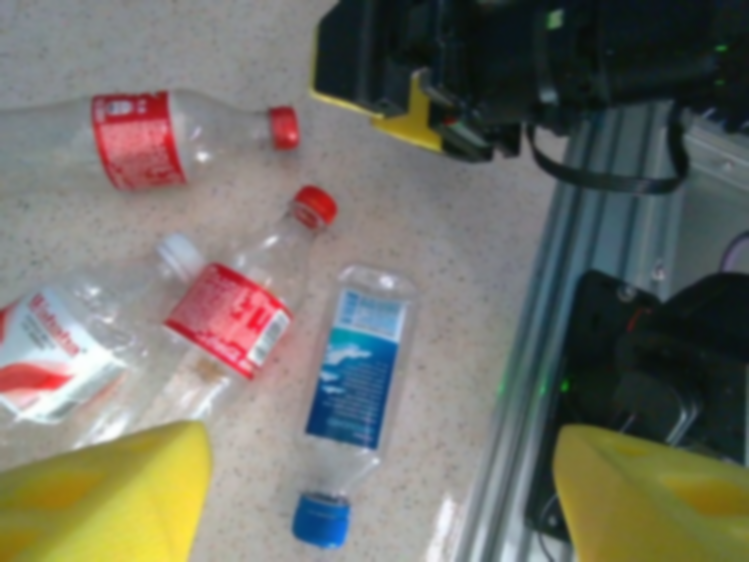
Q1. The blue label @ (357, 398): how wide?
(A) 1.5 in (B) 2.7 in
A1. (A)

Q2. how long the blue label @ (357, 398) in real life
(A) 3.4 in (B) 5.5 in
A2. (A)

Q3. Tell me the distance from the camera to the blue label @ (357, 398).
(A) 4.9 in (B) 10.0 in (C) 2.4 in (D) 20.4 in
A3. (B)

